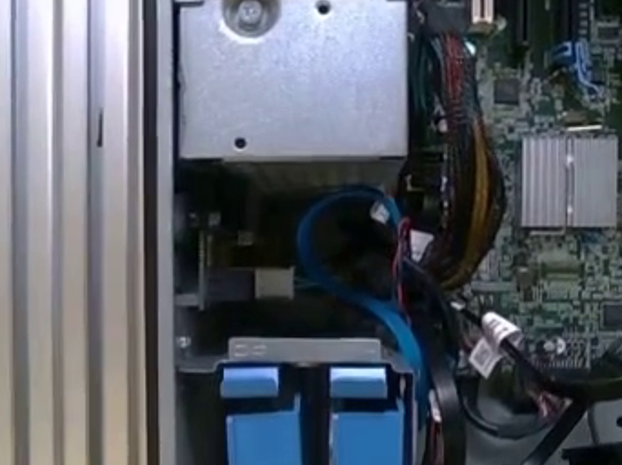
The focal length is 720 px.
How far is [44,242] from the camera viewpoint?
1.203ft

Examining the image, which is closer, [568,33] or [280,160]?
[280,160]

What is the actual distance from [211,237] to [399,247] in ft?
0.219

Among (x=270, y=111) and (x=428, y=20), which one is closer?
(x=270, y=111)

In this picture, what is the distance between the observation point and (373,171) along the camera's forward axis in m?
0.222

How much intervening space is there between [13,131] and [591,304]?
0.298 meters

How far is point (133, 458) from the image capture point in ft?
1.178

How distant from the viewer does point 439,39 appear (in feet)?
0.886

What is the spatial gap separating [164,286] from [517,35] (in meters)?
0.219

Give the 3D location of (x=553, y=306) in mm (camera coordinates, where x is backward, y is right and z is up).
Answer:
(-335, 114, -35)

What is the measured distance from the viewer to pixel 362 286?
268mm

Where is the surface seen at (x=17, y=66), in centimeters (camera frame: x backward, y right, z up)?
(-37.2, -15.0, 8.4)

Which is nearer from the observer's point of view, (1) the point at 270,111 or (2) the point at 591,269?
(1) the point at 270,111

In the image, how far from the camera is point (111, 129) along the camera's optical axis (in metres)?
0.370

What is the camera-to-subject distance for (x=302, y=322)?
0.254m

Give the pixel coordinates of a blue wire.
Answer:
(308,238)

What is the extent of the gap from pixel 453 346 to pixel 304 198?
79 millimetres

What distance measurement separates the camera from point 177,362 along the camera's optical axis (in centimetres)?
19.9
